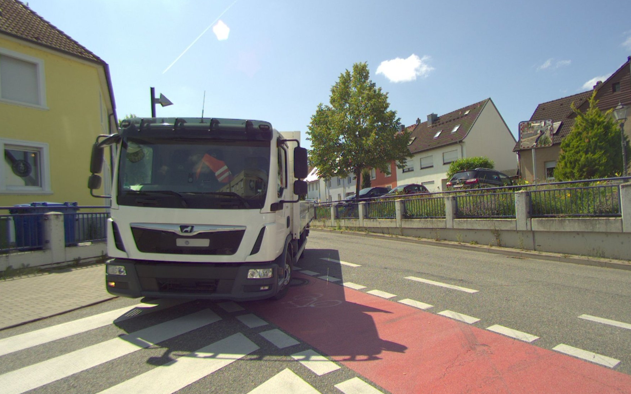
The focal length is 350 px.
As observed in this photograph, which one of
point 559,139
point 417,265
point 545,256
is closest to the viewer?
point 417,265

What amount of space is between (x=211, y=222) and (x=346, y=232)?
12670 mm

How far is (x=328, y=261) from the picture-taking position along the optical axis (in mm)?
8719

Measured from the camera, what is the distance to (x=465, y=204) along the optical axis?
1279cm

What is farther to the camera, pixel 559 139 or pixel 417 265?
pixel 559 139

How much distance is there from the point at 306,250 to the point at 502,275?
5379mm

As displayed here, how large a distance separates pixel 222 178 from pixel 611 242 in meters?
9.79

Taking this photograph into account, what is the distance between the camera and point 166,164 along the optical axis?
19.2ft

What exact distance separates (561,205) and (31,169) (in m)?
17.8

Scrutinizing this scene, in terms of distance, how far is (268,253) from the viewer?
4546mm

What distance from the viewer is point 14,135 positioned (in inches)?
488

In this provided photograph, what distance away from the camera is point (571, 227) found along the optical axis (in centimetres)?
964

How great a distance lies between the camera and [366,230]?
1642 cm

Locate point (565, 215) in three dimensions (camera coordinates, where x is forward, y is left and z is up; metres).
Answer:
(9.75, -6.97, -0.50)

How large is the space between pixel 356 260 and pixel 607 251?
257 inches

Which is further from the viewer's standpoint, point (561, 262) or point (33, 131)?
point (33, 131)

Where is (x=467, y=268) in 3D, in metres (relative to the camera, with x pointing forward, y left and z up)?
(7.88, -3.43, -1.56)

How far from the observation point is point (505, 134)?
41364mm

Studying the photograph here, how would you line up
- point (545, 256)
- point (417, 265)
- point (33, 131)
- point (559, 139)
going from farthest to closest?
point (559, 139) → point (33, 131) → point (545, 256) → point (417, 265)

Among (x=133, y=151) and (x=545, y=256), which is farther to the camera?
(x=545, y=256)

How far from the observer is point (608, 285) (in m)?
6.37

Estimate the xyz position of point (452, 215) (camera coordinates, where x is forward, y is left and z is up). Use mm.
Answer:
(12866, -5045, -663)

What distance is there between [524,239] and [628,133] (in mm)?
21262
